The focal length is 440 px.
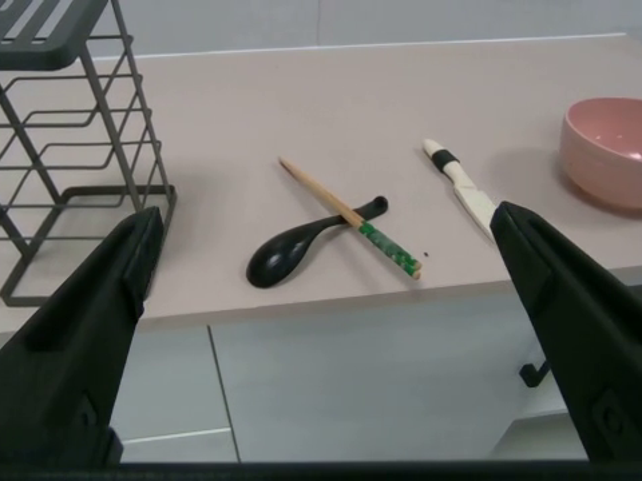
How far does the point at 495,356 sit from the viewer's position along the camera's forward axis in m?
0.485

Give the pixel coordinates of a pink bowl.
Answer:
[641,151]

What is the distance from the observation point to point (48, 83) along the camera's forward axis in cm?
66.6

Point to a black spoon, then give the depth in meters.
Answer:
[280,255], 0.358 meters

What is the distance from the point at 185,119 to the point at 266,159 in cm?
16.0

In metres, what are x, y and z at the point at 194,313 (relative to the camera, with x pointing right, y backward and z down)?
(-0.100, -0.339, 0.057)

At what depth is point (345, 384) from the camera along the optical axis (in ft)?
1.553

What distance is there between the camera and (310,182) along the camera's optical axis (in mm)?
453

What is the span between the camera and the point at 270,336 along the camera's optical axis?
38.5 centimetres

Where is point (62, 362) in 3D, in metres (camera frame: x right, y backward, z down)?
(-0.044, -0.072, 0.021)

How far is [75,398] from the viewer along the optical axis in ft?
0.239

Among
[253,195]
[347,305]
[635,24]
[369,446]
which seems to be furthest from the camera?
[635,24]

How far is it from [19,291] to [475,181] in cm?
45.6

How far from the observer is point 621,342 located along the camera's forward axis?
79mm

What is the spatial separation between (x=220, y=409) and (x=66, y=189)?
287 millimetres

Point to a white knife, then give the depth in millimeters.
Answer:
[463, 186], 463 millimeters

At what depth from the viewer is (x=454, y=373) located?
49.7 centimetres

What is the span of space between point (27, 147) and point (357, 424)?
47.9 cm

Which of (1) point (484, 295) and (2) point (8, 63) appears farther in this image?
(1) point (484, 295)

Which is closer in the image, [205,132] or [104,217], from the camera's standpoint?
[104,217]

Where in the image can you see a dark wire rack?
[20, 127]
